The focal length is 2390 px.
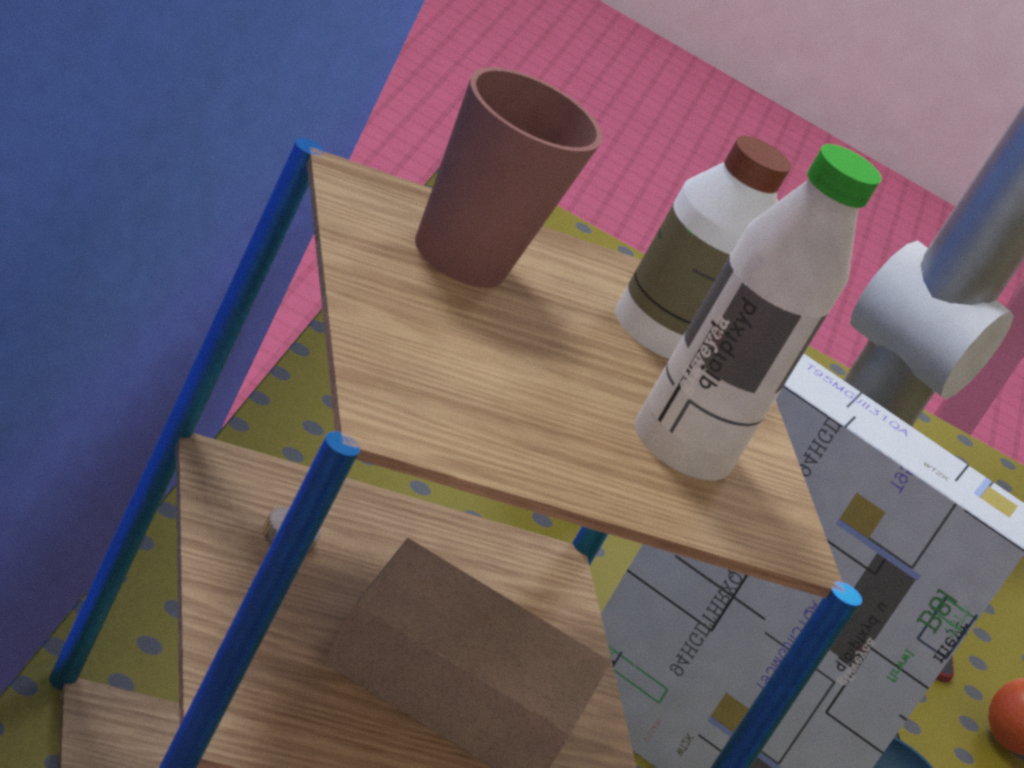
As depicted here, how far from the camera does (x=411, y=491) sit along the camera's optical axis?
1.710 m

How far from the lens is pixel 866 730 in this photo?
58.95 inches

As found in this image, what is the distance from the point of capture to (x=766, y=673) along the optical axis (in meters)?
1.516

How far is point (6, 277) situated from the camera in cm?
123.6

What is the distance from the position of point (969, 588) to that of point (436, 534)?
1.112 ft

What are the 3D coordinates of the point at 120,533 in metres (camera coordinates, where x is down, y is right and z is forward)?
(0.083, -0.217, 1.327)

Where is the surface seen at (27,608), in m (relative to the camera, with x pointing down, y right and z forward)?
(0.174, -0.376, 1.856)

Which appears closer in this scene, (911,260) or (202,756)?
(202,756)

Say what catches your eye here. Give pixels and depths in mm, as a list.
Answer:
- cup [502,174]: 1124 mm
- bottle [698,242]: 1163 mm

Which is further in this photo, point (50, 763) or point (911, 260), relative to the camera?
point (911, 260)

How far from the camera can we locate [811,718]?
1.512m

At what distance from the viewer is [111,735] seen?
4.470ft

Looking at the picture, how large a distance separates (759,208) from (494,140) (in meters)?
0.138

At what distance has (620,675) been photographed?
156.4 cm

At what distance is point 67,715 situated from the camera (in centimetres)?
136.0

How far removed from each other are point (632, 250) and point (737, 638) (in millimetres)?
732

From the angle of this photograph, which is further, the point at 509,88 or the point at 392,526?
the point at 392,526

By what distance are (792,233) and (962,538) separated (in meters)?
0.435
